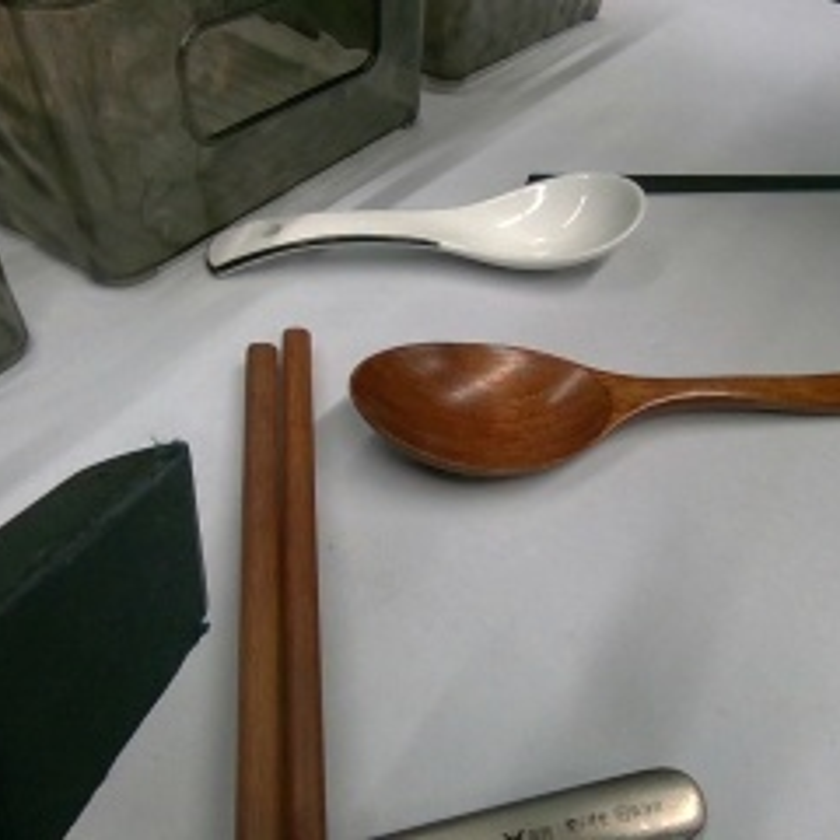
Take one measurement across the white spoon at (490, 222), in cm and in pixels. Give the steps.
Actual size: about 12.3 cm
Opposite edges: (235, 225), (638, 221)
Size in pixels = sqrt((638 - 235)^2 + (225 - 221)^2) = 403 px
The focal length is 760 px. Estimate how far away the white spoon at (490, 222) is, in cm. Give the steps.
Distance from the camera = focal length * actual size / size in pixels = 760 * 12.3 / 403 = 23.2 cm
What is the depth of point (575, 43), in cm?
37.8
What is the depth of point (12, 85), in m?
0.178
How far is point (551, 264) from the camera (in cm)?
23.2
